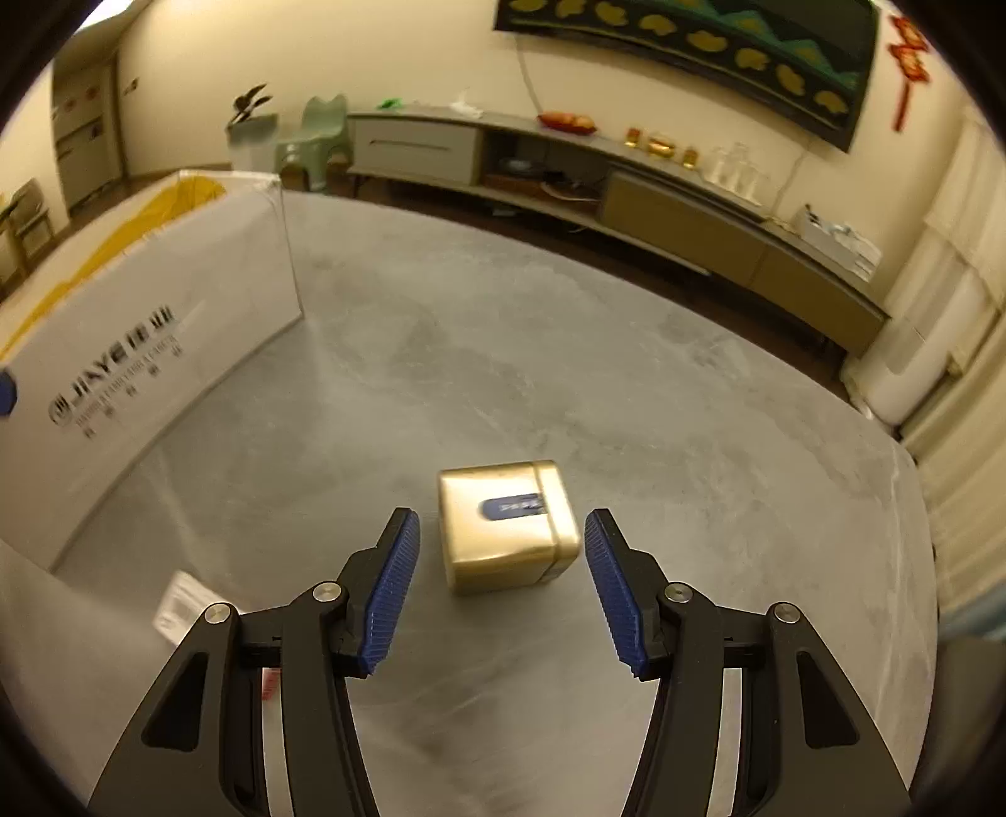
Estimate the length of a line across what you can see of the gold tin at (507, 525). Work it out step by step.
Physical size ~ 5.5 cm
Endpoints: (440, 534), (575, 518)
Size in pixels = sqrt((575 - 440)**2 + (534 - 518)**2) = 136 px
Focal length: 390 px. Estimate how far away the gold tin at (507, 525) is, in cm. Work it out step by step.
Depth = focal length * physical size / size in pixels = 390 * 5.5 / 136 = 15.8 cm
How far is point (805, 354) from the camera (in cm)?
119.8
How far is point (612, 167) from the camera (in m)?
1.042
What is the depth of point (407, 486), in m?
0.205
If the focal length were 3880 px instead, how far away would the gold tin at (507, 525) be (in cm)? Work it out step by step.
Depth = focal length * physical size / size in pixels = 3880 * 5.5 / 136 = 156.9 cm
